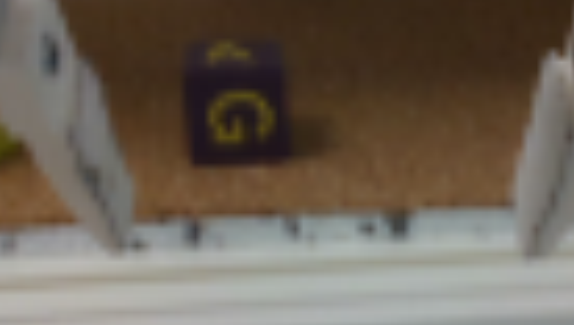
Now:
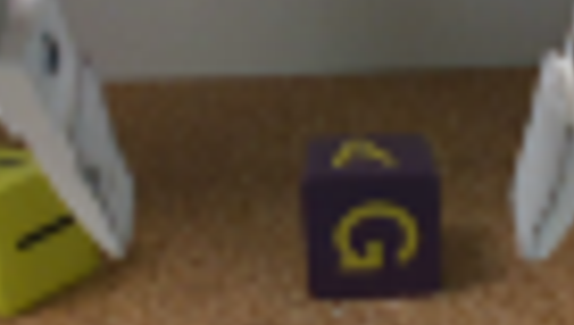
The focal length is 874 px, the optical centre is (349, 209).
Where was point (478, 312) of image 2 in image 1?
[316, 172]
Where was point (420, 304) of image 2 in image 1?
[274, 167]
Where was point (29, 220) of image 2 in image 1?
out of view
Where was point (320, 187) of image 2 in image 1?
[196, 79]
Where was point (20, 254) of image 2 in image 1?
out of view
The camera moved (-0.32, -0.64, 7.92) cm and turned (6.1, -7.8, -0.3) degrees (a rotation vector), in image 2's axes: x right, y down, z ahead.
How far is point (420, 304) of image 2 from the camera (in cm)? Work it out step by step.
Match in image 1: (274, 167)
Lens distortion: small
Without the rotation = (274, 167) rotated by (-6.1, 7.8, 0.3) degrees = (393, 260)
Disparity in y = 260 - 304 = -44 px
Pixels from centre = 260 - 209 = 51 px
Depth = (focal length · move down - pixels from centre · move ahead) / disparity = (874 · (-0.64) - 51 · 7.92) / (-44) = (-559.36 - 403.92) / (-44) = -963.28 / (-44) = 21.9 cm
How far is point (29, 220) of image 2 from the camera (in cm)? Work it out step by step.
Match in image 1: out of view, so can't triangulate
Depth ≈ 22.9 cm
